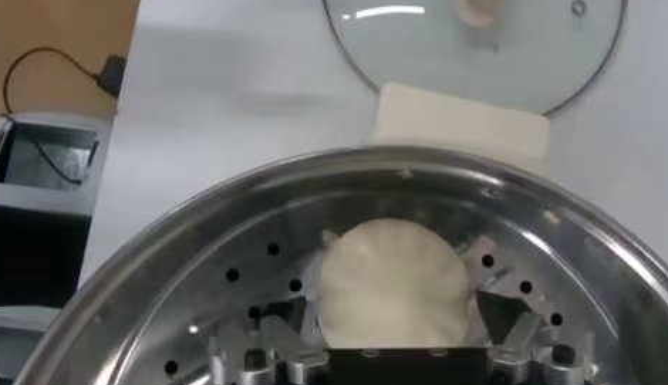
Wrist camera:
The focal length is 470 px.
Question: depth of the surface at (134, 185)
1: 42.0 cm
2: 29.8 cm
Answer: 1

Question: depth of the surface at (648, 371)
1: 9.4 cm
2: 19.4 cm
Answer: 2

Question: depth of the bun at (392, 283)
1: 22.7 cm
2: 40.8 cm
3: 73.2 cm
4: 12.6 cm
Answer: 1

